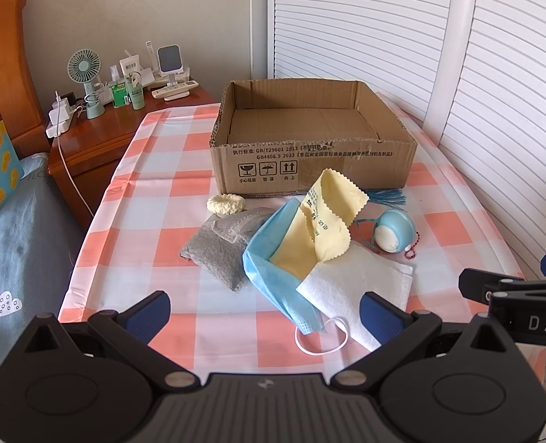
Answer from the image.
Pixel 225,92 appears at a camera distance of 44 cm.
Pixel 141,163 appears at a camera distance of 42 cm.
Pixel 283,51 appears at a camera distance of 93 cm.
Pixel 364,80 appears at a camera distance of 67 cm.
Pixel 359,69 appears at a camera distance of 67 cm.
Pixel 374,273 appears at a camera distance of 26 cm.
